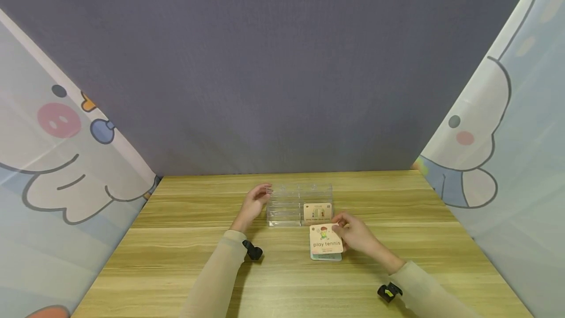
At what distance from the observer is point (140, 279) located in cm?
49.5

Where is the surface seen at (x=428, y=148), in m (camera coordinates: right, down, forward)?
(0.488, -0.038, 0.675)

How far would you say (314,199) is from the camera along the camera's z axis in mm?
605

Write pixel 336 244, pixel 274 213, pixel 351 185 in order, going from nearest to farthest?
pixel 336 244, pixel 274 213, pixel 351 185

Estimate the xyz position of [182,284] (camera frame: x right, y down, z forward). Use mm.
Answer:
(-246, 338, 482)

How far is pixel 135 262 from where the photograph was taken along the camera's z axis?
529 mm

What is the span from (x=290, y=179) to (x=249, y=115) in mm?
313

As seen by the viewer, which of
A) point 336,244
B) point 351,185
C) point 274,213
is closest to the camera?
point 336,244

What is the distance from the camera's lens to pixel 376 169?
2.458 ft

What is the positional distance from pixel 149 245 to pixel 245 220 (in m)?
0.306

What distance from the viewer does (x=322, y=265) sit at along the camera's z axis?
50.8 centimetres

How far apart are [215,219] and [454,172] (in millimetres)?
754

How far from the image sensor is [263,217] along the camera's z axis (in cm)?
61.8

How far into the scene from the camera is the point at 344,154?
69.4cm

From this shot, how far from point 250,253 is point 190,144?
40.9cm

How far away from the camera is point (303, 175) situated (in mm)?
754

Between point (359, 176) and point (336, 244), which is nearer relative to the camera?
point (336, 244)

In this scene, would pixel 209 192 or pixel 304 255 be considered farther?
pixel 209 192

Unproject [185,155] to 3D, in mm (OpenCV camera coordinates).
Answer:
(-342, -13, 690)

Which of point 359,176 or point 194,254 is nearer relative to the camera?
point 194,254

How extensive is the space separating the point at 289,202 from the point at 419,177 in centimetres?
50.7

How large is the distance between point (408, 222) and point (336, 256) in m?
0.240

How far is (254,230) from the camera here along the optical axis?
0.592m
